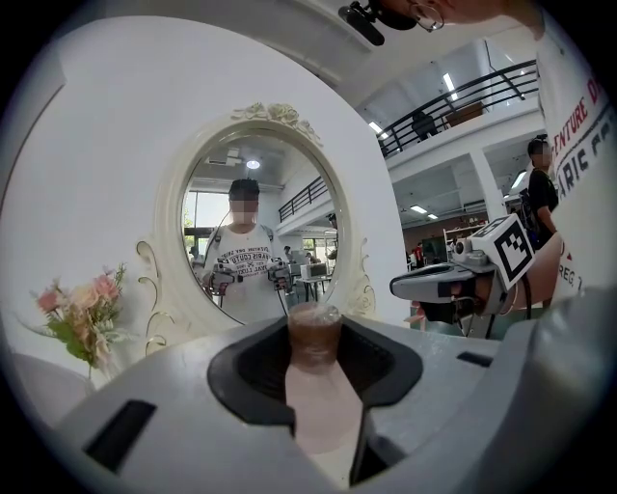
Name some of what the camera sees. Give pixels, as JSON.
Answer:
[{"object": "small container", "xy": [312, 387]}]

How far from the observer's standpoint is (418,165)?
200.7 centimetres

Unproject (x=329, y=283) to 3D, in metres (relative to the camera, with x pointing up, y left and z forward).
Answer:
(-0.115, -0.060, 0.441)

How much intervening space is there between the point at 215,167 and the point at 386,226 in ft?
2.402

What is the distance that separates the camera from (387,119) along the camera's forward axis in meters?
3.454

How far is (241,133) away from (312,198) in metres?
0.294

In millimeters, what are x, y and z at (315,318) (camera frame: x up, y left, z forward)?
(-43, -4, 80)

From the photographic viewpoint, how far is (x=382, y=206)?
27.17 inches

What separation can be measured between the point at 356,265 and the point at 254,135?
524 mm

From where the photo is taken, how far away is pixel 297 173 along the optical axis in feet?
1.443

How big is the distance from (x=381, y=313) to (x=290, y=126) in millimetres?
765

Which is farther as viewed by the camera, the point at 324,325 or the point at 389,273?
the point at 389,273

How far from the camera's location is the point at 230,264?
29.7 centimetres

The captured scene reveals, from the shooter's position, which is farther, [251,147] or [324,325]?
[251,147]

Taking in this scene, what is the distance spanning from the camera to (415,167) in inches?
80.91

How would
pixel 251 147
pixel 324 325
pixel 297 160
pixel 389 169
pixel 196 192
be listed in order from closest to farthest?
pixel 324 325 → pixel 196 192 → pixel 251 147 → pixel 297 160 → pixel 389 169

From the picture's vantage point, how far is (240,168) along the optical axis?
1.109 feet

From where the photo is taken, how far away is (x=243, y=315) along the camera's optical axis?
28.8cm
